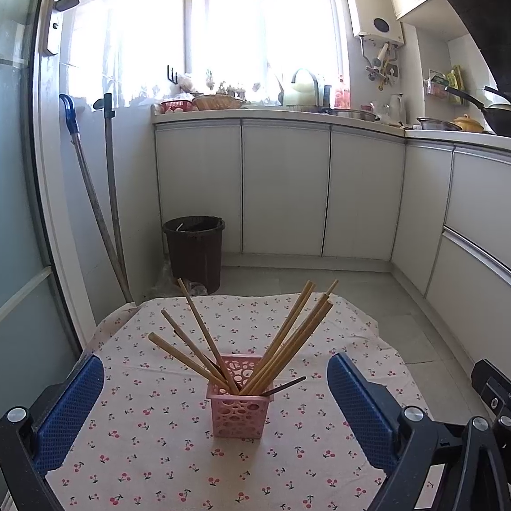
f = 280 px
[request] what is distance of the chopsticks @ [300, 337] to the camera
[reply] 11.6 inches
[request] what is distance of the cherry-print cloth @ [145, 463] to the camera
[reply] 11.9 inches
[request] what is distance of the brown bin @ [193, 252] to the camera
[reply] 42.6 inches
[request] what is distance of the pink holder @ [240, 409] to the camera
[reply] 12.0 inches
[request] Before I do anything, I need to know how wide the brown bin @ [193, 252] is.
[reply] 8.7 inches
